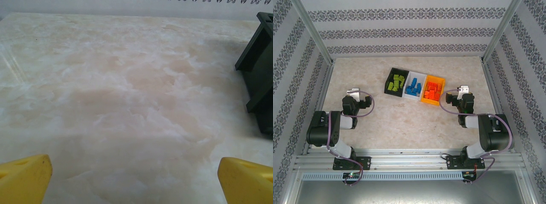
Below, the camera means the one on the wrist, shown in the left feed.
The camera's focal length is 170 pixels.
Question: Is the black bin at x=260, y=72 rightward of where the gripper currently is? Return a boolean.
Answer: True

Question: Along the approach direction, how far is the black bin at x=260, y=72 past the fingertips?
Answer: 5.7 in forward.

